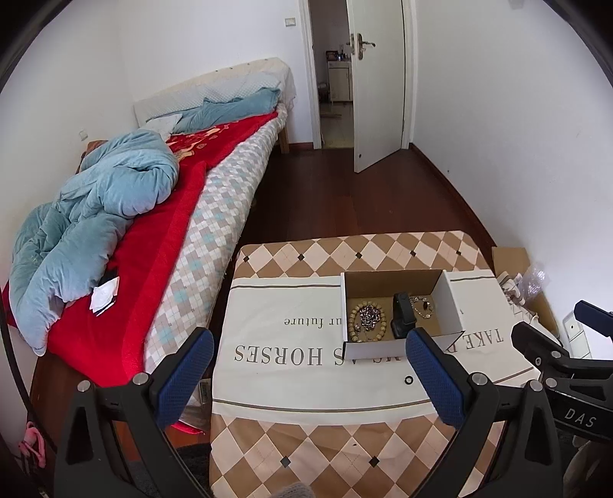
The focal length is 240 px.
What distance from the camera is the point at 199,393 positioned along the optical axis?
1.157 feet

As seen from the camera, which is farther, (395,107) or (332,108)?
(332,108)

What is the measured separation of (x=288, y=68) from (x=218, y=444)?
7.248 feet

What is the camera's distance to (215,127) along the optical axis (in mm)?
1365

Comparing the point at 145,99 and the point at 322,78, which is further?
the point at 322,78

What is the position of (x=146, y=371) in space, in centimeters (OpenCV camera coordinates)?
(-28.8, 19.7, 31.0)

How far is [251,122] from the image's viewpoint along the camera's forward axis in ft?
4.097

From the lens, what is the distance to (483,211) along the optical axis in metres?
1.046

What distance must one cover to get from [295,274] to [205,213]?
0.337 meters

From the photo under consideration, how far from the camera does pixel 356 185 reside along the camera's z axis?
5.077ft

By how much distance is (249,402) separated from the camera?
299mm

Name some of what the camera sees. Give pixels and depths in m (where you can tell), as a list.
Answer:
- thin silver chain (423, 307)
- small ring (409, 379)
- wooden bead bracelet (354, 312)
- door (377, 84): 1.305 m
- black watch (401, 316): 0.334 m
- bed (161, 215): 0.580 m

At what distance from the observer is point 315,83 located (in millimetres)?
1596

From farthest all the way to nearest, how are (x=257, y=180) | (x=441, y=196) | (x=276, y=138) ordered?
1. (x=441, y=196)
2. (x=276, y=138)
3. (x=257, y=180)

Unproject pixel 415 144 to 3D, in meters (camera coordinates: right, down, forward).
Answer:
(1.012, -1.091, 1.872)

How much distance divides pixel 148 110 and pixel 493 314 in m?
2.765

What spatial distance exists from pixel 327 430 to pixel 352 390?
0.071 meters

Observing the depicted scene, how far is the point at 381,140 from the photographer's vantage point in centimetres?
168.9
